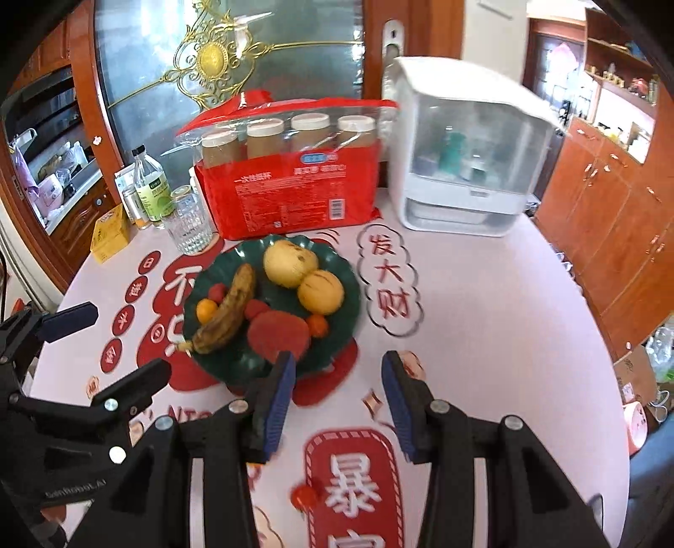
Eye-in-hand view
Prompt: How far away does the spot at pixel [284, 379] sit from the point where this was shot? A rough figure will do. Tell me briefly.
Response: Close to 96 millimeters.

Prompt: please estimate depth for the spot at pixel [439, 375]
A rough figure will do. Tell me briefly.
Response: Roughly 277 millimeters.

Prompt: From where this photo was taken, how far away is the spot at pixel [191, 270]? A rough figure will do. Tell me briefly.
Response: About 388 millimeters from the camera.

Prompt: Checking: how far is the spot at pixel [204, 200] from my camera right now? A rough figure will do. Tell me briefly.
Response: I'd say 372 millimeters.

